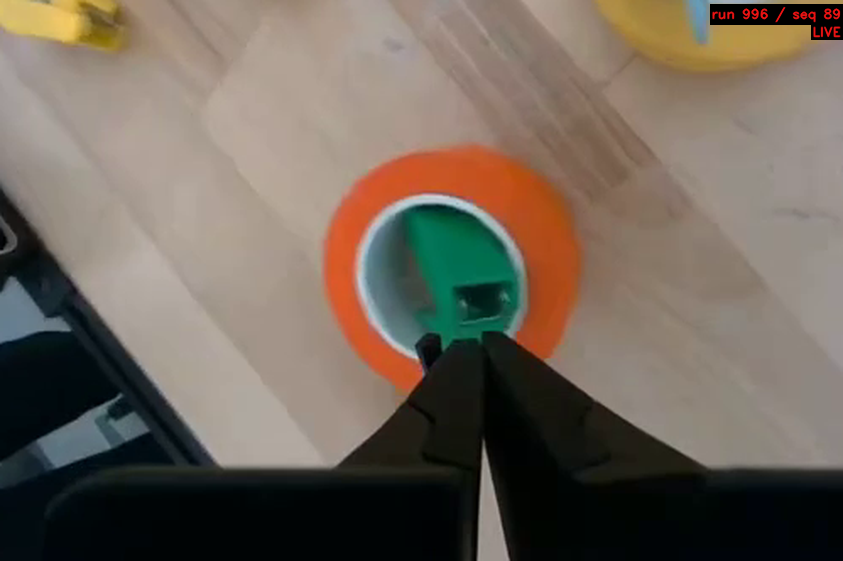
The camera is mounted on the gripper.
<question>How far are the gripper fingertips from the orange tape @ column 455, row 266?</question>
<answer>2 cm</answer>
